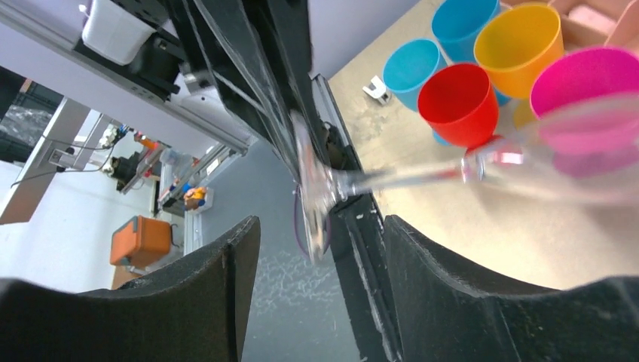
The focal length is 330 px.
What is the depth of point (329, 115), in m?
0.76
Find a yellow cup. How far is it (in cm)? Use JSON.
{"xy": [520, 41], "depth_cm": 38.5}
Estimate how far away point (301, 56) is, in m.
0.15
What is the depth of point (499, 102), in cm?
50.4
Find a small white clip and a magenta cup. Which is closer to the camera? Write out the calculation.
Small white clip: at (376, 90), depth: about 65.8 cm
Magenta cup: at (595, 73), depth: about 31.1 cm
Depths: 31.1 < 65.8
Answer: magenta cup
